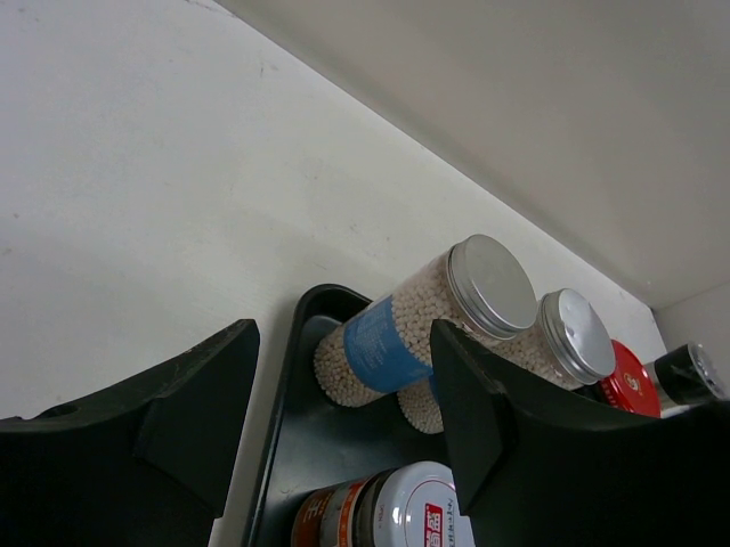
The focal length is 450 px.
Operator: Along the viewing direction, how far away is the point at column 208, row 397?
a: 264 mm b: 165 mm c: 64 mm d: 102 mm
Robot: d: 102 mm
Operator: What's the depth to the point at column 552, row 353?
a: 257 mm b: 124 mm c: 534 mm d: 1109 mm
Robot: a: 257 mm
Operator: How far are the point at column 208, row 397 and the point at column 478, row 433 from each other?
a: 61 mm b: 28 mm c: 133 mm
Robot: a: 61 mm
